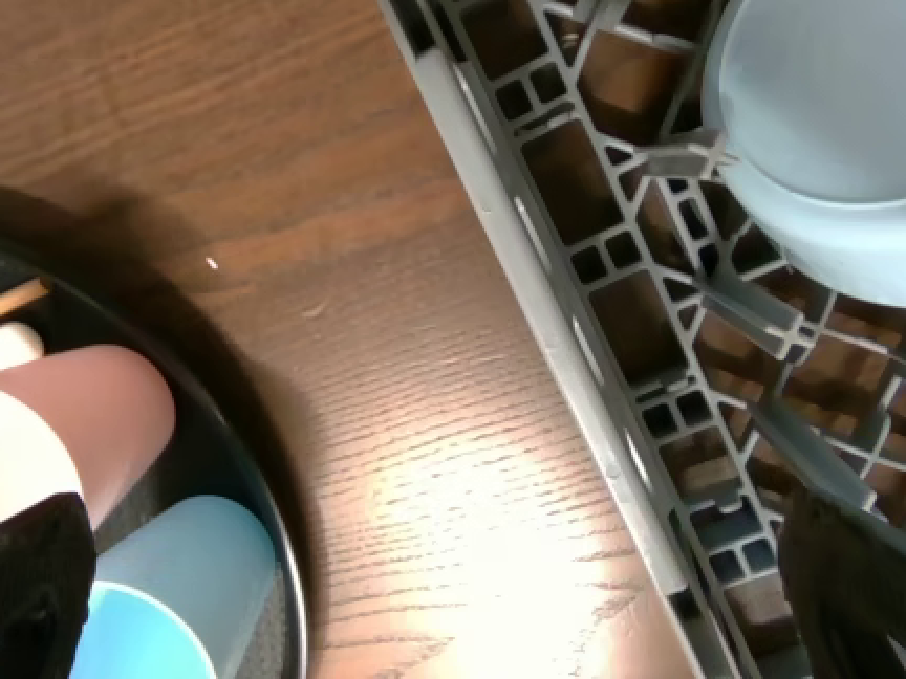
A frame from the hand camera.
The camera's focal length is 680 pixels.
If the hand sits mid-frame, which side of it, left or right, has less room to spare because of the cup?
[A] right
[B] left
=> [B]
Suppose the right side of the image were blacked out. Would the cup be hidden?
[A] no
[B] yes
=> [A]
